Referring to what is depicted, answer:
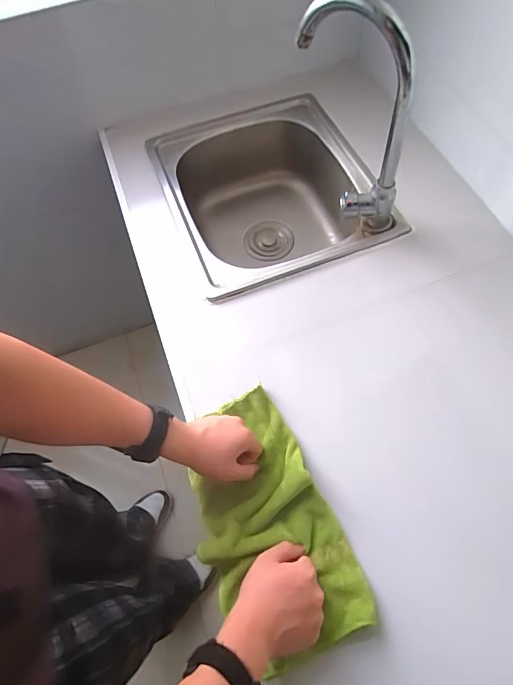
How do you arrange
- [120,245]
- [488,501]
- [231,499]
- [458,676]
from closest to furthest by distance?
[231,499]
[458,676]
[488,501]
[120,245]

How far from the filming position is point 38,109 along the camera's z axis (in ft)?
2.644

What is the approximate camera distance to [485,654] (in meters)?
0.589

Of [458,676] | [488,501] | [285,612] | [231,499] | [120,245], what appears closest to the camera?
[285,612]

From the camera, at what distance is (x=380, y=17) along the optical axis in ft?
1.722

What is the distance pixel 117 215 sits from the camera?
95.4 cm

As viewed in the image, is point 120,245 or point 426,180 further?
point 120,245

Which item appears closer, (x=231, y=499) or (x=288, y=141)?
(x=231, y=499)

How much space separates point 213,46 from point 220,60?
0.033m

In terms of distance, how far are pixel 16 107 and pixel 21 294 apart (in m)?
0.428

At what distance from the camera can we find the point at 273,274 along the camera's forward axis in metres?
0.680

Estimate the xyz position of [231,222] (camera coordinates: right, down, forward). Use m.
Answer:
(-0.059, -0.278, 0.967)

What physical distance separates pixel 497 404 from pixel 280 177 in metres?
0.627

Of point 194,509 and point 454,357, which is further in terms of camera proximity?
point 194,509

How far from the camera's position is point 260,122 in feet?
2.862

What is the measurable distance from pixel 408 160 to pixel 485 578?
72.3 cm

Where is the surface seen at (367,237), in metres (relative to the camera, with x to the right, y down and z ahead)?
(0.187, -0.176, 0.704)

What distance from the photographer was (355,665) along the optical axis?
0.644 metres

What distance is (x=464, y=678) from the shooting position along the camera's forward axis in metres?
0.581

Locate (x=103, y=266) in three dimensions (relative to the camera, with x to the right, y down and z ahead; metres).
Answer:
(-0.381, -0.191, 1.046)

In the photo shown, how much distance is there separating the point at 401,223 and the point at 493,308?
0.206 metres

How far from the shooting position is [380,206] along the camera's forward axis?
667mm

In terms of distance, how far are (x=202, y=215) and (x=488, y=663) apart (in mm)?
948
